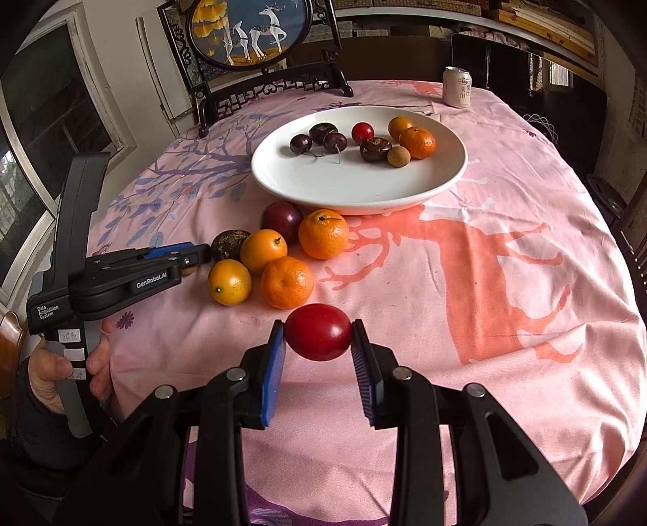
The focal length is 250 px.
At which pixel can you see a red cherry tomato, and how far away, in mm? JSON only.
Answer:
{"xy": [318, 332], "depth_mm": 107}

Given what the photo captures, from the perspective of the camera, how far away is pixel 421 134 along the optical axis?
24.1cm

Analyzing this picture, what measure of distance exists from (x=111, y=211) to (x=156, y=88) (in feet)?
4.016

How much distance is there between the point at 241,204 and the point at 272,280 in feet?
0.474

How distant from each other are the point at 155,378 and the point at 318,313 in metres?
0.153

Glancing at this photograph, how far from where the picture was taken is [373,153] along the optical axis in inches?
10.25

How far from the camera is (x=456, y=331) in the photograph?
0.148m

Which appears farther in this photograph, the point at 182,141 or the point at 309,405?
the point at 182,141

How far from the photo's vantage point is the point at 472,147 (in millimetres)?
278

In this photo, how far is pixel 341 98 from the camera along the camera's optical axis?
19.15 inches

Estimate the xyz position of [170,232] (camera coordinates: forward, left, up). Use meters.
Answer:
(0.273, 0.189, 0.040)

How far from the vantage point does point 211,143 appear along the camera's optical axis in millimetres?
450

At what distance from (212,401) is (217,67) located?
670 mm

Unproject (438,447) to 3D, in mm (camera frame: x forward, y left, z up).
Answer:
(43, -29, -45)

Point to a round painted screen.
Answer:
[251,36]

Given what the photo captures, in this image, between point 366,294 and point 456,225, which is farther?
point 456,225

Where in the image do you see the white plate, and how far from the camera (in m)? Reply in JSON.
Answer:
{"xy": [323, 186], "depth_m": 0.258}

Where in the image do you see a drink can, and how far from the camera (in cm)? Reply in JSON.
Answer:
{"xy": [457, 87], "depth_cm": 35.4}

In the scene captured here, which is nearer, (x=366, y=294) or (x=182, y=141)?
(x=366, y=294)

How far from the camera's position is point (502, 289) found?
155mm

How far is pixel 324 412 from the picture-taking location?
0.416ft
